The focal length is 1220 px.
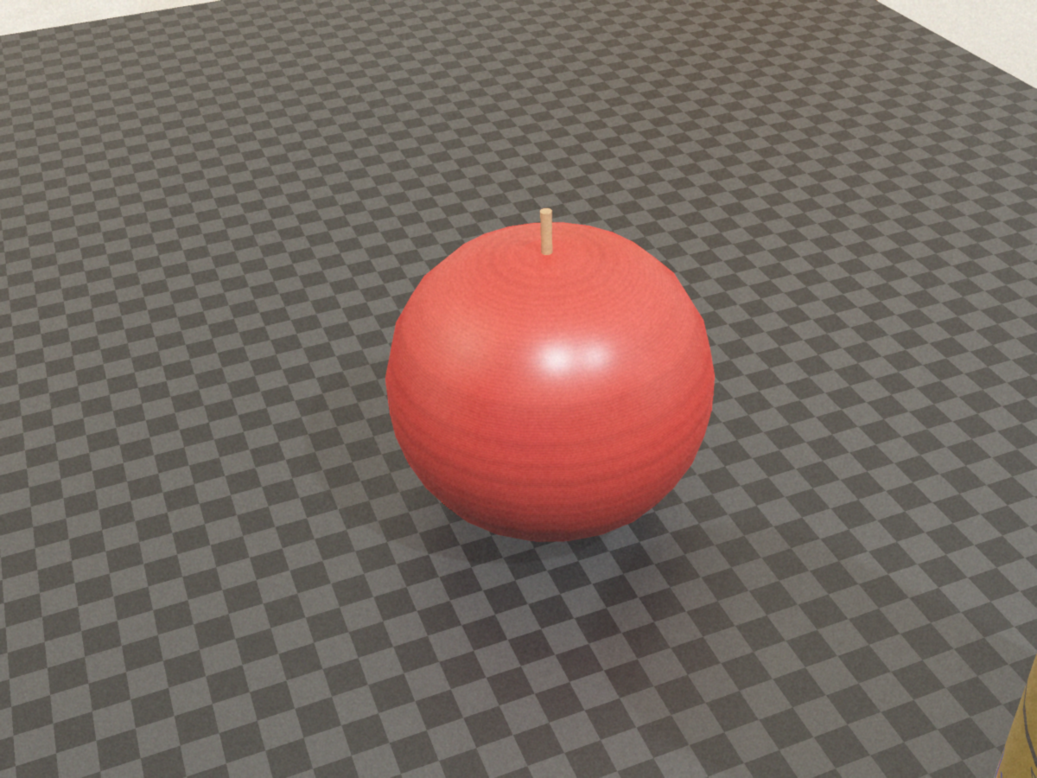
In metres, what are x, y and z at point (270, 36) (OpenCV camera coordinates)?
(-0.114, -0.163, 0.562)

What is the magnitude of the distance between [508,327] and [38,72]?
1.230ft

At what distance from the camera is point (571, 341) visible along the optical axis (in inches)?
9.90

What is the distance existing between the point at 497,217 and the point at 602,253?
0.159 meters

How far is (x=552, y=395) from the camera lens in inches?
9.85

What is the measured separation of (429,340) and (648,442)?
52 mm

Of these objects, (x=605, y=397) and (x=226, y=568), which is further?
(x=226, y=568)

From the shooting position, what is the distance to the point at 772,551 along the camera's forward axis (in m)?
0.291

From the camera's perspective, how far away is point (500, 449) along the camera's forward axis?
25.5cm

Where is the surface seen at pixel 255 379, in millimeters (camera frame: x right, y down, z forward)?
(-76, -3, 352)

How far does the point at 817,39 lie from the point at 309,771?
0.412m

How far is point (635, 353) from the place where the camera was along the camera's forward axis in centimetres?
25.5

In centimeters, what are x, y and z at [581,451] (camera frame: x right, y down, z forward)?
(1.3, 1.3, 25.4)

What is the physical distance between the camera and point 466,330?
257 mm

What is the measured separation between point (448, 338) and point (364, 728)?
0.084 meters

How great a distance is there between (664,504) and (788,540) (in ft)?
0.104

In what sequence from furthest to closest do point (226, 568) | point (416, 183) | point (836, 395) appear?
point (416, 183)
point (836, 395)
point (226, 568)

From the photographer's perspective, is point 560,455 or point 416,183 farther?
point 416,183

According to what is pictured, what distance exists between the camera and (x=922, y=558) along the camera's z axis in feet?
0.942

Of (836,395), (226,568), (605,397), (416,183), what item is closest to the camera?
(605,397)

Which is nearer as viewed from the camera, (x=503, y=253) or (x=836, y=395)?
(x=503, y=253)

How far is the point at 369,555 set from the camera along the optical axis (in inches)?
11.58

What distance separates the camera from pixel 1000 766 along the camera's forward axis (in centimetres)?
22.4
